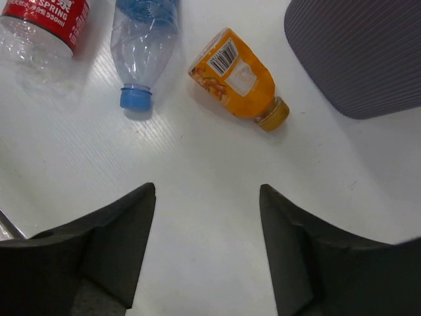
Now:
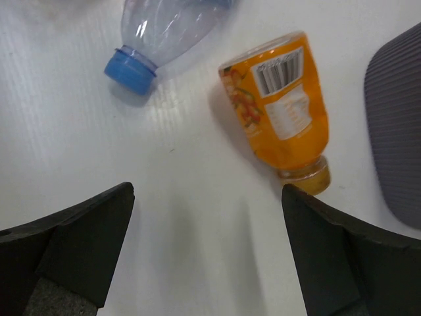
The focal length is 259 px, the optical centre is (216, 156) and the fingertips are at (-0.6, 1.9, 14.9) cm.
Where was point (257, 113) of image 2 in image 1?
[222, 87]
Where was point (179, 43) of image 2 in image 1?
[156, 68]
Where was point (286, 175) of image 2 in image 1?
[259, 119]
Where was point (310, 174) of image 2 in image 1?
[273, 110]
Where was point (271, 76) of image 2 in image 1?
[220, 62]
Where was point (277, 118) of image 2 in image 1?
[235, 84]
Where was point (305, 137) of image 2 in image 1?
[257, 89]
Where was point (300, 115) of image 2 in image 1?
[248, 77]
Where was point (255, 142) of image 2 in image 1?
[230, 106]
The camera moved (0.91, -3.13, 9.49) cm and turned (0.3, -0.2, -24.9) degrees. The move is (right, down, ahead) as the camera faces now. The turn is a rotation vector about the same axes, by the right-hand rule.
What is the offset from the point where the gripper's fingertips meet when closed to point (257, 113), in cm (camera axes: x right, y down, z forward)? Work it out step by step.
Match in image 1: (222, 87)
Lens distortion: small
Corrected for the turn = (222, 87) rotated by (-0.3, 0.2, 24.9) degrees = (251, 98)
Disparity in y = 98 - 113 = -15 px
Pixels from centre = 98 - 156 = -58 px
Depth = (focal length × move down - pixels from centre × move ahead) / disparity = (259 × (-3.13) - (-58) × 9.49) / (-15) = (-810.67 - (-550.42)) / (-15) = -260.25 / (-15) = 17.4 cm
Right of the camera = (x - centre x) × depth / focal length = (257 - 216) × 17.4 / 259 = 2.8 cm
Down from the camera = (y - centre y) × depth / focal length = (113 - 156) × 17.4 / 259 = -2.9 cm
From the fingertips = (right, down, depth) - fingertips = (2.8, -2.9, 17.4) - (-0.6, 1.9, 14.9) = (3.4, -4.8, 2.5) cm
Between the fingers? no
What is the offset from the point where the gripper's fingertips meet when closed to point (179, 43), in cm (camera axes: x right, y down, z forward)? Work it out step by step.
Match in image 1: (156, 68)
Lens distortion: small
Corrected for the turn = (156, 68) rotated by (-0.3, 0.2, 24.9) degrees = (199, 53)
Disparity in x = 199 - 179 = 20 px
Pixels from centre = 199 - 216 = -17 px
Depth = (focal length × move right - pixels from centre × move ahead) / disparity = (259 × 0.91 - (-17) × 9.49) / 20 = (235.69 - (-161.33)) / 20 = 397.02 / 20 = 19.9 cm
Right of the camera = (x - centre x) × depth / focal length = (179 - 216) × 19.9 / 259 = -2.8 cm
Down from the camera = (y - centre y) × depth / focal length = (43 - 156) × 19.9 / 259 = -8.7 cm
From the fingertips = (right, down, depth) - fingertips = (-2.8, -8.7, 19.9) - (-0.6, 1.9, 14.9) = (-2.2, -10.6, 5.0) cm
Between the fingers? no
